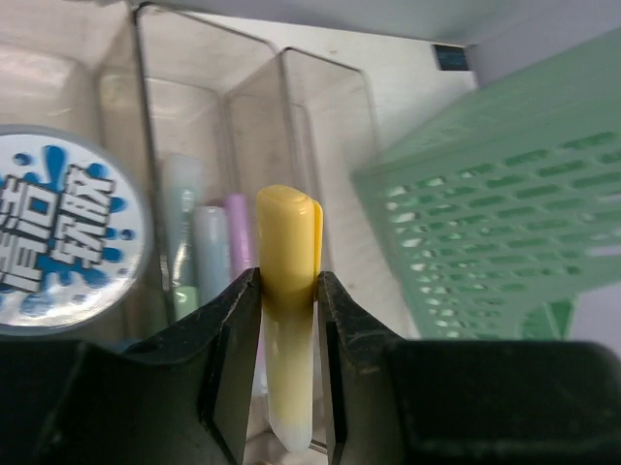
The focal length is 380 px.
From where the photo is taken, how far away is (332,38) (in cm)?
34.0

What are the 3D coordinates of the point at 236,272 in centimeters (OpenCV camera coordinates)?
(-3.8, 2.1, 21.6)

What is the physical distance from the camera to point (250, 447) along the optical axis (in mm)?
222

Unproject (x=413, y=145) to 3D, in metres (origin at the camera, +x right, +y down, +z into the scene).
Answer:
(0.092, -0.075, 0.317)

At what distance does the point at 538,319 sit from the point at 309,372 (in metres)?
0.319

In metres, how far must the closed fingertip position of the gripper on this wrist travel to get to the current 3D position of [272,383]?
0.048

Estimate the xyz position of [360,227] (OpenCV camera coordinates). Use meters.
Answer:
(0.049, -0.008, 0.329)

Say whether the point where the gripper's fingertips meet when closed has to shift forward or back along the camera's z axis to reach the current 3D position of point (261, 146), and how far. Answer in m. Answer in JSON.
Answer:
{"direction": "forward", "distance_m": 0.075}

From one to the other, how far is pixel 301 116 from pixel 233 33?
0.108m

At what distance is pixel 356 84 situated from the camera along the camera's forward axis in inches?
10.54

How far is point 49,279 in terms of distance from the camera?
113 millimetres

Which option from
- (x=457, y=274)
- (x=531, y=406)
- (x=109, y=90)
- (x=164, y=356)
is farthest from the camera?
(x=457, y=274)

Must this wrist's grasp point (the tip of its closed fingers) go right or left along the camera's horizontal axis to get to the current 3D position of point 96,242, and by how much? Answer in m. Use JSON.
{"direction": "left", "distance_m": 0.062}

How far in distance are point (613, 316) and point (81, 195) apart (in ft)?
2.422

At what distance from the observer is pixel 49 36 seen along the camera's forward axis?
177 millimetres

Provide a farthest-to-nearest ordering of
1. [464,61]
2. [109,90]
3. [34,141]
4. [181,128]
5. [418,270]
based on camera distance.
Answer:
1. [464,61]
2. [418,270]
3. [181,128]
4. [109,90]
5. [34,141]

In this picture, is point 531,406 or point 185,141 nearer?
point 531,406

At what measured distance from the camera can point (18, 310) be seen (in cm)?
10.7

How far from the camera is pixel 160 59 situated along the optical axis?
20.6cm

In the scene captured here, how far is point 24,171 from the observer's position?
11.3cm

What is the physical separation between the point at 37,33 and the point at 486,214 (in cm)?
28.2

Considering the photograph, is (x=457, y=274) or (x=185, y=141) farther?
(x=457, y=274)

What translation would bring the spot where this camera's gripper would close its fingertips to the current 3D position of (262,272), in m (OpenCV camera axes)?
(-0.010, -0.003, -0.010)

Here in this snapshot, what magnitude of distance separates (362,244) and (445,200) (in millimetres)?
79

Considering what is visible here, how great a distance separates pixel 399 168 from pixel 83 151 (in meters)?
0.227

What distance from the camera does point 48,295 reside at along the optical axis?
0.112 metres

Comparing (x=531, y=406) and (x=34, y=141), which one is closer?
(x=531, y=406)
